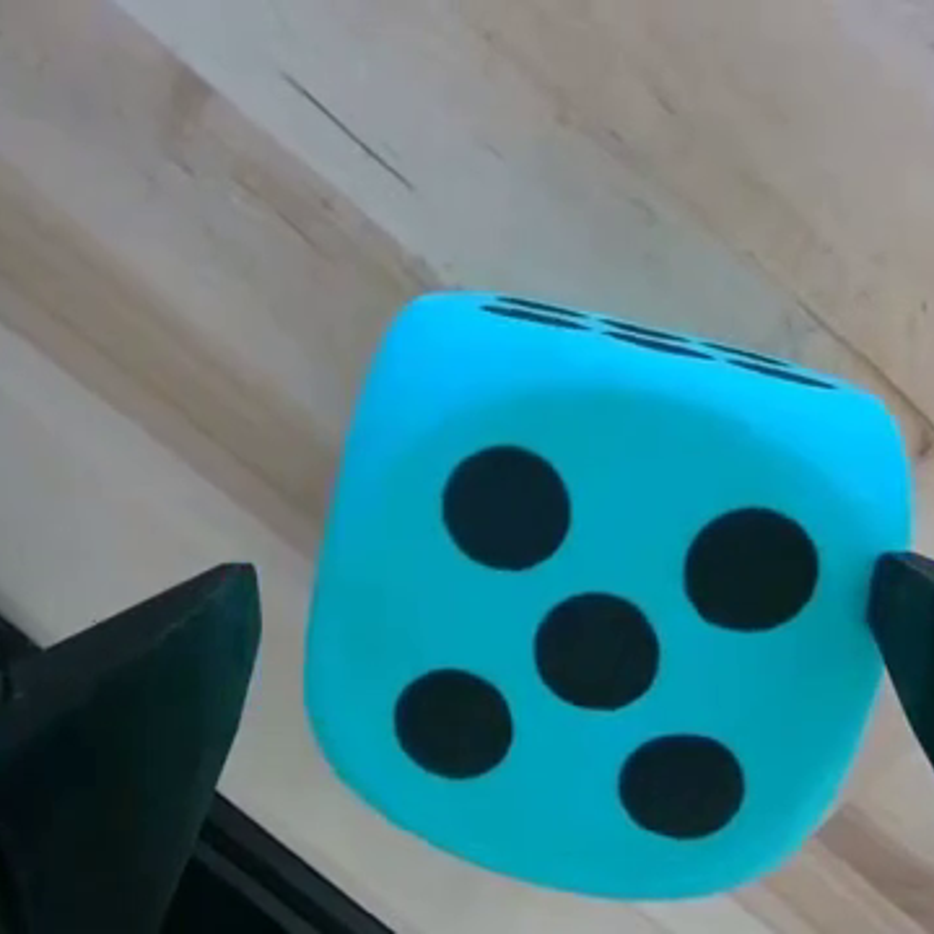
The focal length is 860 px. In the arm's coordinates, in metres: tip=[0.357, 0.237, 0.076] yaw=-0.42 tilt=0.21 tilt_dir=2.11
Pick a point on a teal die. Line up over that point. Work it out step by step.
Teal die: pixel (603, 598)
Where the gripper would land: (594, 590)
Error right in the picture ≈ 0.000 m
Error up in the picture ≈ -0.001 m
Picture right, in the arm's axes = (cos(yaw), sin(yaw)) = (cos(-0.42), sin(-0.42)) = (0.913, -0.408)
Picture up, in the arm's axes = (-sin(yaw), cos(yaw)) = (0.408, 0.913)
Move = error right · picture right + error up · picture up = 0.000 · (0.913, -0.408) + (-0.001) · (0.408, 0.913) = (0.000, -0.001) m
Goal = tip + move = (0.357, 0.237) + (0.000, -0.001) = (0.357, 0.236) m
Distance to move = √(0.000² + (-0.001)²) = 0.001 m
Lined up to begin with (within 0.02 m)? 0.001 < 0.02, so yes
